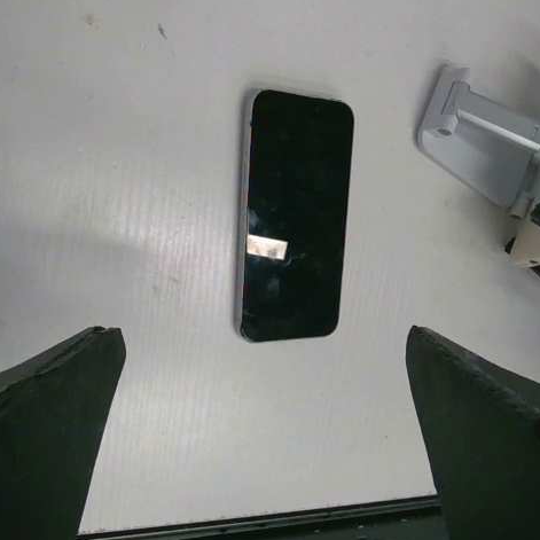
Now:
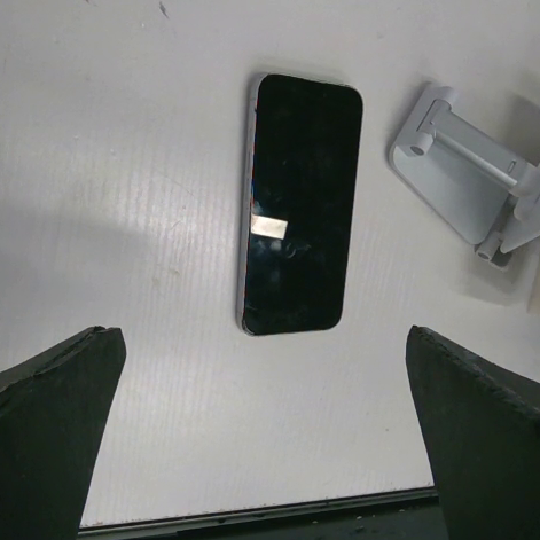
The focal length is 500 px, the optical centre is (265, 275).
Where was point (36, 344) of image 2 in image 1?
[40, 350]
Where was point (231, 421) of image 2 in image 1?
[231, 427]
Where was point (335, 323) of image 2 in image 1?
[332, 330]
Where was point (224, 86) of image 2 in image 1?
[220, 102]
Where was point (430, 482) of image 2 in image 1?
[431, 489]
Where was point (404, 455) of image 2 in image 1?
[404, 463]
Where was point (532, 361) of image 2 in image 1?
[530, 369]
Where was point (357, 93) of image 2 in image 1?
[348, 107]
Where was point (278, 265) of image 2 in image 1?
[275, 273]
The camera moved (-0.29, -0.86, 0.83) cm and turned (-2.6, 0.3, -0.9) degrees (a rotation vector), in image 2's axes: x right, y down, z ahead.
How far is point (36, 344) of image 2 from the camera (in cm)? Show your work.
In image 1: (40, 350)
Lens distortion: small
With the camera's turn undone = (40, 350) rotated by (2.6, -0.3, 0.9) degrees = (37, 324)
Parallax in y = 324 − 344 = -20 px
Pixels from centre = 324 − 275 = 49 px
Depth = (focal length × move down − pixels from centre × move ahead) / parallax = (500 × (-0.86) − 49 × 0.83) / (-20) = (-430 − 40.67) / (-20) = -470.67 / (-20) = 23.5 cm
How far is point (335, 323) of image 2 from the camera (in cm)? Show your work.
In image 1: (332, 330)
Lens distortion: small
With the camera's turn undone = (332, 330) rotated by (2.6, -0.3, 0.9) degrees = (328, 308)
Parallax in y = 308 − 323 = -15 px
Pixels from centre = 308 − 275 = 33 px
Depth = (focal length × move down − pixels from centre × move ahead) / parallax = (500 × (-0.86) − 33 × 0.83) / (-15) = (-430 − 27.39) / (-15) = -457.39 / (-15) = 30.5 cm
